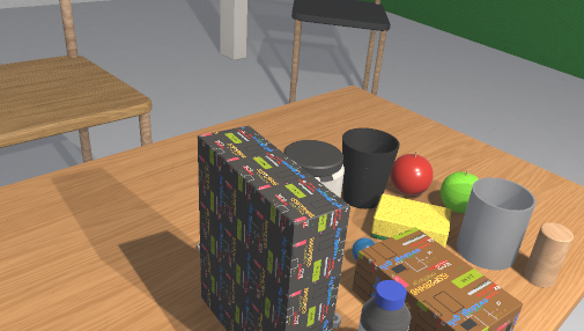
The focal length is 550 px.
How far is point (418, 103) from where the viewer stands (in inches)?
113.32

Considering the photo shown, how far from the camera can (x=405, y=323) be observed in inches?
20.61

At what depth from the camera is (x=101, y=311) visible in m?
0.625

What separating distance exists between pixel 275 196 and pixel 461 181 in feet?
1.468

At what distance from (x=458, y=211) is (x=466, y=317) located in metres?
0.298

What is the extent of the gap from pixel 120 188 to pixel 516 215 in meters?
0.566

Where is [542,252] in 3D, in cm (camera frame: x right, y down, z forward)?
(32.8, 11.4, 67.6)

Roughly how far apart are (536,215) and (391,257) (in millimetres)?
358

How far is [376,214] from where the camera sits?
2.497ft

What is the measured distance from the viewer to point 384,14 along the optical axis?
101.39 inches

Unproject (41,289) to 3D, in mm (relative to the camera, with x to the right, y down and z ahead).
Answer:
(-278, 140, 651)

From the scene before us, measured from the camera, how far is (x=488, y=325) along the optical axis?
1.780 ft

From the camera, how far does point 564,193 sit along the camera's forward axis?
923 millimetres

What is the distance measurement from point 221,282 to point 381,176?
31.9 cm

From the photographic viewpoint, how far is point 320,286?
48.4 cm

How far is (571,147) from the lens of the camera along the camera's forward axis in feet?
8.375

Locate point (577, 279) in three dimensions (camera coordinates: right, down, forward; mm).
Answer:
(400, 159, 715)
